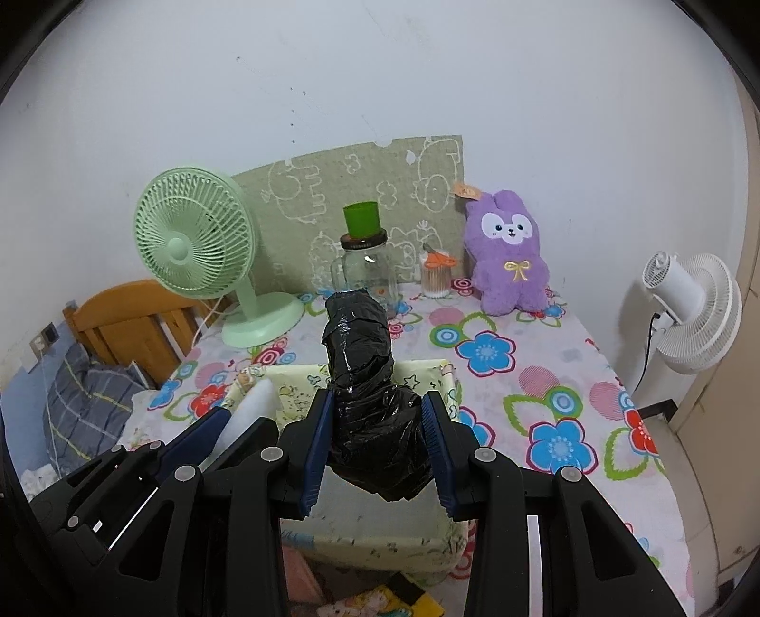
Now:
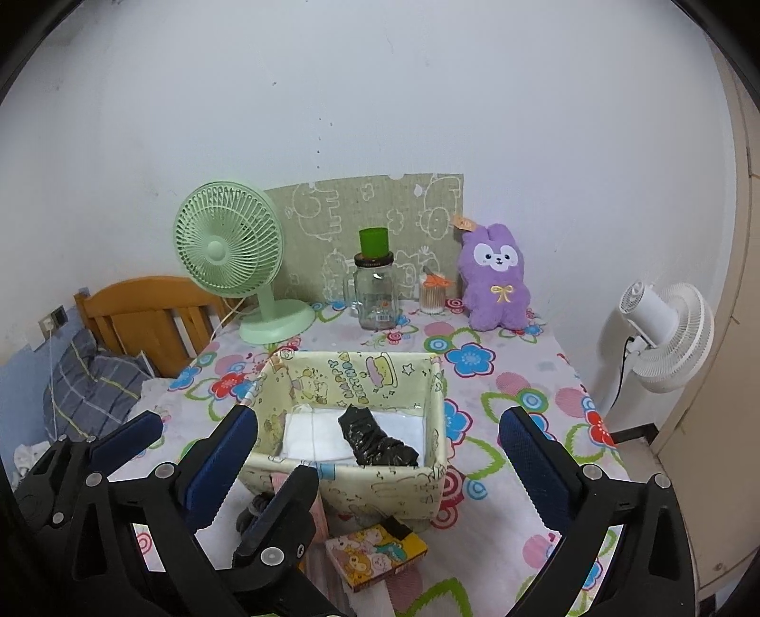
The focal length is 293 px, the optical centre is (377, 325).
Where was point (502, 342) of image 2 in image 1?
[520, 328]
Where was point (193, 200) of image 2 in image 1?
[149, 194]
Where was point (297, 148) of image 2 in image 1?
[268, 123]
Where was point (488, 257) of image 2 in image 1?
[498, 228]
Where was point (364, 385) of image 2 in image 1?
hidden
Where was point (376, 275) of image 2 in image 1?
[368, 258]
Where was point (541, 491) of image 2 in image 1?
on the gripper
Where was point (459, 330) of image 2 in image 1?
[470, 316]
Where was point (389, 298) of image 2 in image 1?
[386, 283]
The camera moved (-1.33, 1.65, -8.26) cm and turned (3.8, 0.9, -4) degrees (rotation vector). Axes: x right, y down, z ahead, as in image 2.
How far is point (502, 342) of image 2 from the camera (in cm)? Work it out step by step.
Same point in image 1: (520, 328)
Lens distortion: too large to triangulate
Depth ≈ 49.1 cm
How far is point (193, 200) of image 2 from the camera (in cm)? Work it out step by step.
Same point in image 1: (149, 194)
Lens distortion: too large to triangulate
Depth ≈ 38.3 cm
